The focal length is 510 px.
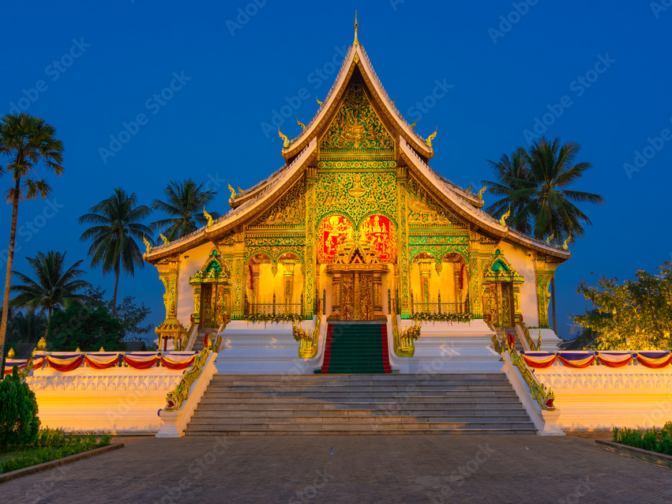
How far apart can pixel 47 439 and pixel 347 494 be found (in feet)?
23.0

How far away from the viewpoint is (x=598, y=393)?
42.3 feet

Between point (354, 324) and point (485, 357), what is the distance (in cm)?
527

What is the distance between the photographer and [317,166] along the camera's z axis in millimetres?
19426

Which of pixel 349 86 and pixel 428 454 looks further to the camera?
pixel 349 86

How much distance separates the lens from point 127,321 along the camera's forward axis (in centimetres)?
3568

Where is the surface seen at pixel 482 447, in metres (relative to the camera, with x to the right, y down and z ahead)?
(2.74, 3.66, 9.50)

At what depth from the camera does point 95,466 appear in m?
8.18

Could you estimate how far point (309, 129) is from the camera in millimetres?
19947

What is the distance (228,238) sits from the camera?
19.3 meters

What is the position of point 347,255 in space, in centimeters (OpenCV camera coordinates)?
(42, 13, 1911)

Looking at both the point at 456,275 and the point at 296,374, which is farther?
the point at 456,275

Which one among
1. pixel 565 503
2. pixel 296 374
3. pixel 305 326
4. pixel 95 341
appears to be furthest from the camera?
pixel 95 341

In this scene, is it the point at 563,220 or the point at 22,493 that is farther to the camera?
the point at 563,220

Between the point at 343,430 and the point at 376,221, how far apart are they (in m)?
10.2

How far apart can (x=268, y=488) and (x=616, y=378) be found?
1048 cm

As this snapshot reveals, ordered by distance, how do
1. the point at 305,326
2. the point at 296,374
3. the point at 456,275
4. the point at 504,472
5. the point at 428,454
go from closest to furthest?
the point at 504,472 < the point at 428,454 < the point at 296,374 < the point at 305,326 < the point at 456,275

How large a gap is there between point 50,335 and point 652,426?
27731mm

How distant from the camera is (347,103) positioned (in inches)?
797

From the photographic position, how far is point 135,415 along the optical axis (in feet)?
42.6

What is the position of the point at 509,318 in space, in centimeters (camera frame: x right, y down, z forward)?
(684, 262, 1993)

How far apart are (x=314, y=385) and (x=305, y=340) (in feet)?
6.66

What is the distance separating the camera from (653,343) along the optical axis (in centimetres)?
1530
